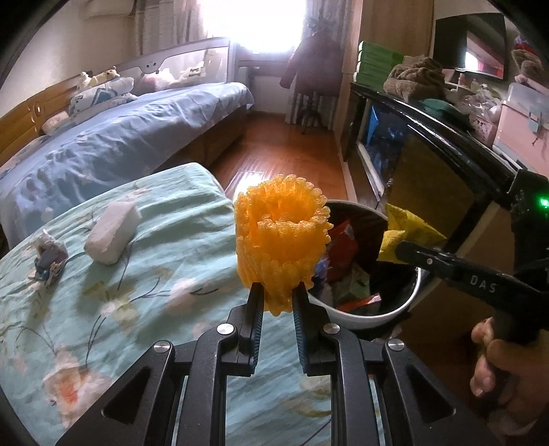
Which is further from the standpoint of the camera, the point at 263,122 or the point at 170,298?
the point at 263,122

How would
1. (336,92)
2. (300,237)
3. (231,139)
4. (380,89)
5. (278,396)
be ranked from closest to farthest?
(300,237) → (278,396) → (380,89) → (231,139) → (336,92)

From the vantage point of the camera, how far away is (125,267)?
188 millimetres

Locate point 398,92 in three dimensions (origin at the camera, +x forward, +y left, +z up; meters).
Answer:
(0.689, -0.553, 0.658)

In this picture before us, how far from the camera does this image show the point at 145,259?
19.9 centimetres

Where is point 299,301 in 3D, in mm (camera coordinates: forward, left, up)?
(95, -10, -30)

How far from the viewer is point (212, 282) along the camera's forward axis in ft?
0.61

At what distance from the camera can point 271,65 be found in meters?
1.83

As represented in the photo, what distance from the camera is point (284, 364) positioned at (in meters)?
0.14

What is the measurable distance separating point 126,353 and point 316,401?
164mm

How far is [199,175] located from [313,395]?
328mm

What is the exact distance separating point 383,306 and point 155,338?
0.954 ft

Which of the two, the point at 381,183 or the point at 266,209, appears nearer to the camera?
the point at 266,209

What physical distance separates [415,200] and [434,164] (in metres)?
0.11

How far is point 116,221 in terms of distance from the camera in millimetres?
194

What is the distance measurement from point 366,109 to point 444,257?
1.12 m

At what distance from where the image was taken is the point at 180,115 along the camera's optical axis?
0.72 m

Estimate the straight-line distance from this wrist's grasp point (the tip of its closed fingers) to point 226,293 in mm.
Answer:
73

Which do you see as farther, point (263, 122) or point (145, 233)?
point (263, 122)

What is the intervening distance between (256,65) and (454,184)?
8.204 feet

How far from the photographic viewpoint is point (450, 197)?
0.30 m

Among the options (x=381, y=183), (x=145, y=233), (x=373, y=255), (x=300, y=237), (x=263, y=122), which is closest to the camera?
(x=300, y=237)

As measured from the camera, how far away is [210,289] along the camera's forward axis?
0.18 metres

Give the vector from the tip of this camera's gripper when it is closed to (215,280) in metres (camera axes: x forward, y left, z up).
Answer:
(0.057, 0.057, -0.006)

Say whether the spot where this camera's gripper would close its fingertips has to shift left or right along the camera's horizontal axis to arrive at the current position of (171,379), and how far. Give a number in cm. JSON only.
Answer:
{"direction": "left", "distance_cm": 3.6}

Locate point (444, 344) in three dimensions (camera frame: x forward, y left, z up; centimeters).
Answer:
(43.7, -51.3, -33.5)

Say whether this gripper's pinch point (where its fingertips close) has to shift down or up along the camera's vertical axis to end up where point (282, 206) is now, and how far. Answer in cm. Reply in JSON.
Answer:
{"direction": "up", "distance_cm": 5.0}
